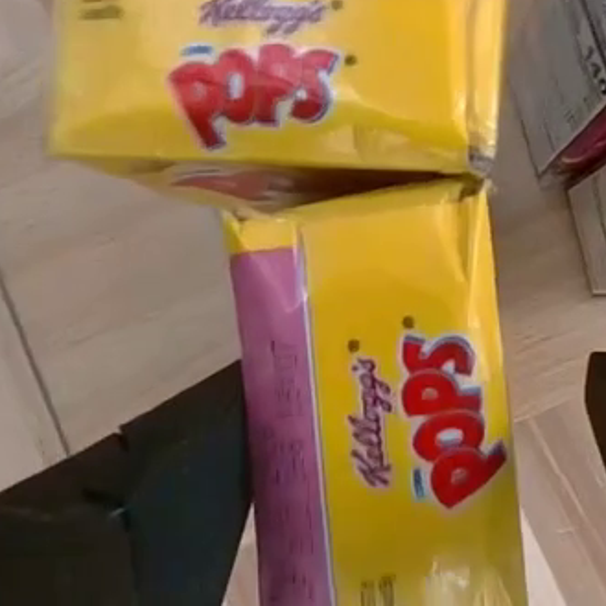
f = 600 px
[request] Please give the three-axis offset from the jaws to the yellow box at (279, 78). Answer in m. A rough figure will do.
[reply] 0.03 metres to the left, 0.05 metres up, 0.00 metres back.
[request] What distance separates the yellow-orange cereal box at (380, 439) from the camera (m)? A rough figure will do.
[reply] About 0.09 metres.
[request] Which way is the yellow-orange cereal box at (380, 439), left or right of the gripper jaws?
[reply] Left.
